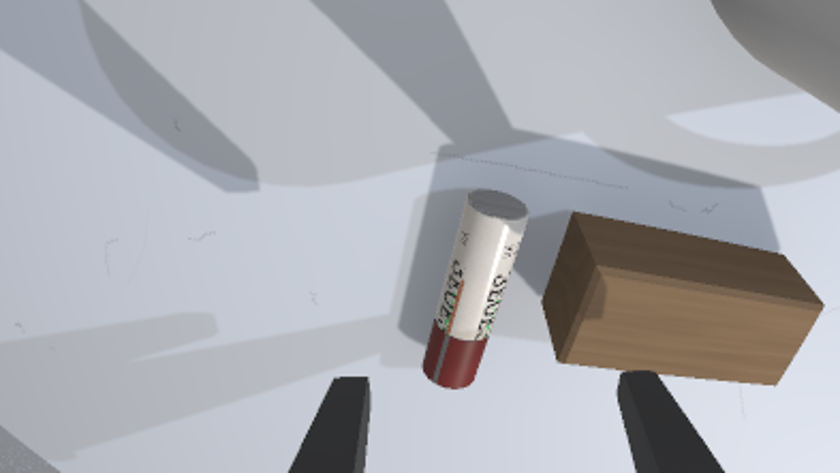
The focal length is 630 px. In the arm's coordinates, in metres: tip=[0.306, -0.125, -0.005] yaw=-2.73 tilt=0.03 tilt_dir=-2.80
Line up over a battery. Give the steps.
Battery: at (473, 285)
Where the gripper would land: (486, 313)
Error right in the image ≈ -0.003 m
Error up in the image ≈ 0.008 m
Image right, in the arm's axes = (cos(yaw), sin(yaw)) = (cos(-2.73), sin(-2.73)) = (-0.916, -0.400)
Image up, in the arm's axes = (-sin(yaw), cos(yaw)) = (0.400, -0.916)
Move = error right × image right + error up × image up = -0.003 × (-0.916, -0.400) + 0.008 × (0.400, -0.916) = (0.006, -0.006) m
New position = tip + move = (0.306, -0.125) + (0.006, -0.006) = (0.312, -0.131) m
Length of the move = √(0.006² + (-0.006)²) = 0.008 m
Lined up to begin with (within 0.02 m)? 0.008 < 0.02, so yes
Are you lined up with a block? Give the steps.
Block: at (674, 302)
Where the gripper would land: (486, 313)
Error right in the image ≈ 0.039 m
Error up in the image ≈ 0.010 m
Image right, in the arm's axes = (cos(yaw), sin(yaw)) = (cos(-2.73), sin(-2.73)) = (-0.916, -0.400)
Image up, in the arm's axes = (-sin(yaw), cos(yaw)) = (0.400, -0.916)
Move = error right × image right + error up × image up = 0.039 × (-0.916, -0.400) + 0.010 × (0.400, -0.916) = (-0.032, -0.025) m
New position = tip + move = (0.306, -0.125) + (-0.032, -0.025) = (0.274, -0.150) m
Length of the move = √((-0.032)² + (-0.025)²) = 0.041 m
Lined up (within 0.02 m)? 0.041 ≥ 0.02, so no
